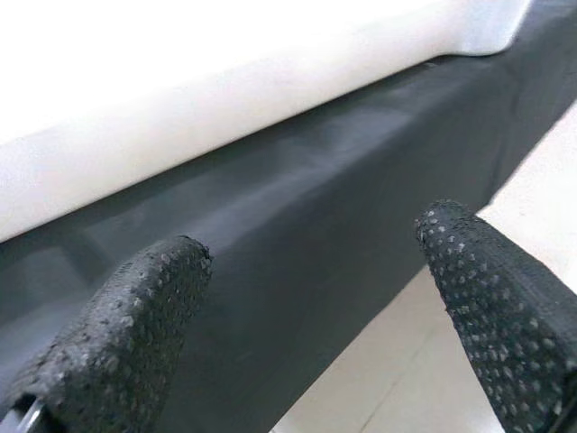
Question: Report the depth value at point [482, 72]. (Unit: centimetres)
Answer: 22.6 centimetres

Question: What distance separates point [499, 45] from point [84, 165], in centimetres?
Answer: 25.1 centimetres

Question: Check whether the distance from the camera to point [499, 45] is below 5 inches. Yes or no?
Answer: no

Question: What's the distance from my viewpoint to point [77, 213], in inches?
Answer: 5.5 inches

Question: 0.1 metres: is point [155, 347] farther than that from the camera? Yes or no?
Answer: no

